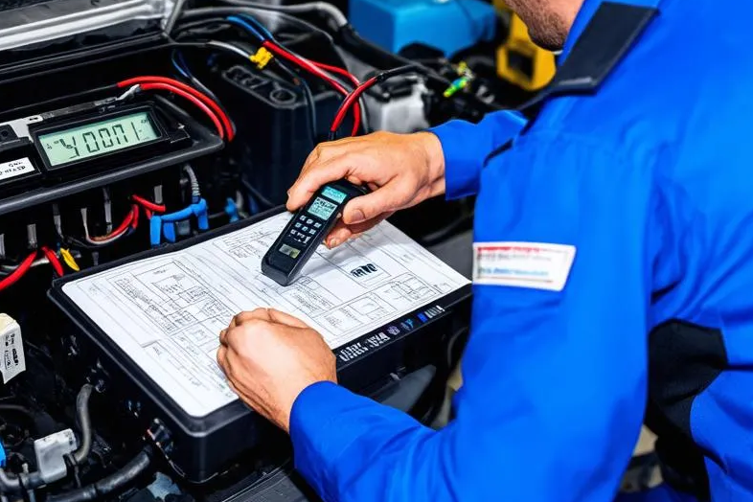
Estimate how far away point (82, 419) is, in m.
1.154
